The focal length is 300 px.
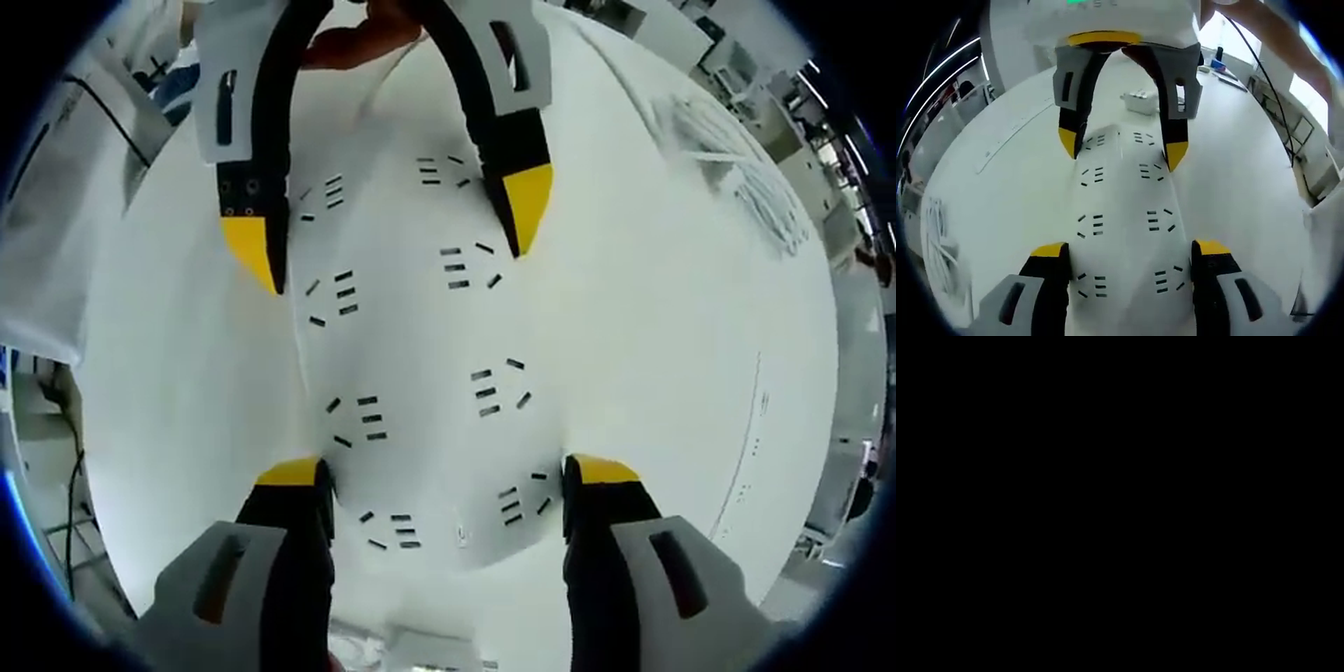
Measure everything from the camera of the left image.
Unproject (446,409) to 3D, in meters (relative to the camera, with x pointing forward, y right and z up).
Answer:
(0.098, 0.000, -0.025)

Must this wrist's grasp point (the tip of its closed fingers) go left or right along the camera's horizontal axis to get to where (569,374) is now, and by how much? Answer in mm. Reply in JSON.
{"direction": "right", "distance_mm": 47}

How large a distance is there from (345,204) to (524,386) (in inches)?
4.00

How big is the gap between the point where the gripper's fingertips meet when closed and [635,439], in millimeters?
91

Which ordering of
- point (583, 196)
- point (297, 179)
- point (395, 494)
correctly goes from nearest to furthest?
point (395, 494), point (297, 179), point (583, 196)

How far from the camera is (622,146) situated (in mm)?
154

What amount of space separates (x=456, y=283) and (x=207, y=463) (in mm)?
166

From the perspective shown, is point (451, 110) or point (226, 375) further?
point (451, 110)

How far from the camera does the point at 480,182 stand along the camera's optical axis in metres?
0.118

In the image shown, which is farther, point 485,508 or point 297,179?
point 297,179

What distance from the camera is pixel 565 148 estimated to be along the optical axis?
14.9 cm

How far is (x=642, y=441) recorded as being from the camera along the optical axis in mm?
130

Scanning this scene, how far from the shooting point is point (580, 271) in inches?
5.46

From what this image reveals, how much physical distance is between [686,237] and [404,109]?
208 mm

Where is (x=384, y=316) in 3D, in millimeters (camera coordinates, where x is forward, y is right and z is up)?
(102, -22, 6)

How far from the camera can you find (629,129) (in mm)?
158

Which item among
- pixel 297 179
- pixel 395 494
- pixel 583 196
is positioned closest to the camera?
pixel 395 494

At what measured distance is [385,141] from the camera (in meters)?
0.119

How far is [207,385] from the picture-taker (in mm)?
120

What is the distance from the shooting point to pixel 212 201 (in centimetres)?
13.3

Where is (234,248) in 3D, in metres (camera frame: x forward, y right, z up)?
(0.092, -0.084, 0.034)

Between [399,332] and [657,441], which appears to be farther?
[657,441]

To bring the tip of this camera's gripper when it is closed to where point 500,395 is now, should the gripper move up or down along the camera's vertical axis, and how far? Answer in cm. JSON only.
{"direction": "up", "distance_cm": 3.4}

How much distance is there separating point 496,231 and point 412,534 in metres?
0.123

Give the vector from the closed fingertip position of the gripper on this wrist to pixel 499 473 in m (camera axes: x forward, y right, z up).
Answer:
(-0.031, 0.007, 0.005)

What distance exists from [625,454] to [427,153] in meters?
0.183

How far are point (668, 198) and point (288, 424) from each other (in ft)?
0.898
